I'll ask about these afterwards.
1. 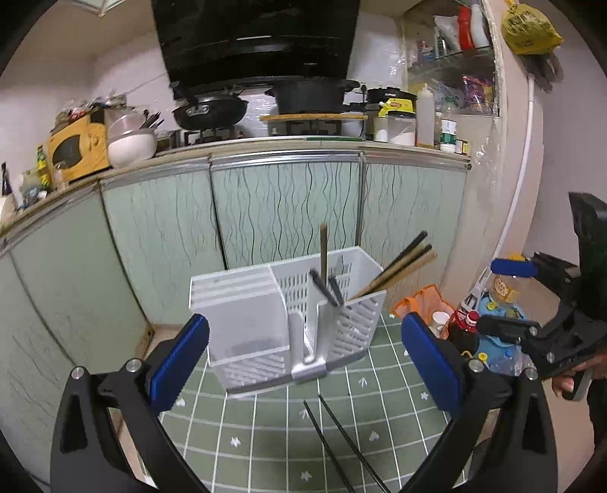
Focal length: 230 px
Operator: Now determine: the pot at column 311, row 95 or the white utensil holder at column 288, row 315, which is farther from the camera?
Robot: pot
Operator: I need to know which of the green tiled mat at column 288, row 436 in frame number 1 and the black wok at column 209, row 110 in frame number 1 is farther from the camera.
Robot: black wok
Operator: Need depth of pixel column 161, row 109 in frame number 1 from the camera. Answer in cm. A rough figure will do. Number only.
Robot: 93
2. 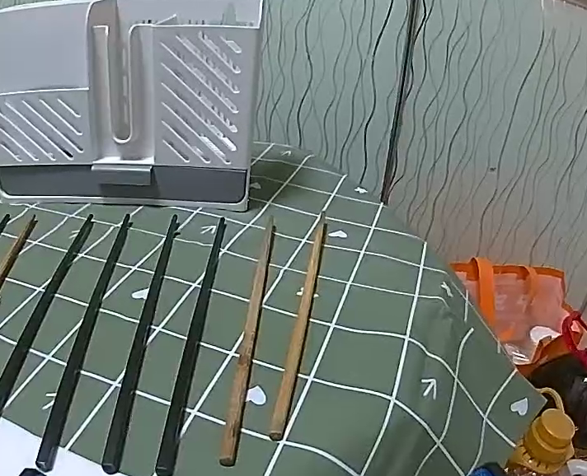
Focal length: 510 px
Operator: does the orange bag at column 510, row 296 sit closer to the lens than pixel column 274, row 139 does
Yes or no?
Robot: Yes
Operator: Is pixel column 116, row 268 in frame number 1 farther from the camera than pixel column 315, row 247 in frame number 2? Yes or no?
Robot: Yes
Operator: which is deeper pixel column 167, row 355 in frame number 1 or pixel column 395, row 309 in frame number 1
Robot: pixel column 395, row 309 in frame number 1
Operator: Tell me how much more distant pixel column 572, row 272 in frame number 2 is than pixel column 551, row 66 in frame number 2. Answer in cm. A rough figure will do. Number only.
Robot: 14
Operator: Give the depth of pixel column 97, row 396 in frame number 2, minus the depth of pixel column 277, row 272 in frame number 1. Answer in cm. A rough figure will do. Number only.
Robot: -6
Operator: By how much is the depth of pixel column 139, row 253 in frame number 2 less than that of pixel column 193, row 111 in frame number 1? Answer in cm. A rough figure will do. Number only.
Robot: 29
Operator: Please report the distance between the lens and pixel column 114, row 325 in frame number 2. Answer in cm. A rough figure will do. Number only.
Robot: 30
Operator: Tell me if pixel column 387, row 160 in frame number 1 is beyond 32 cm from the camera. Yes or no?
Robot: Yes
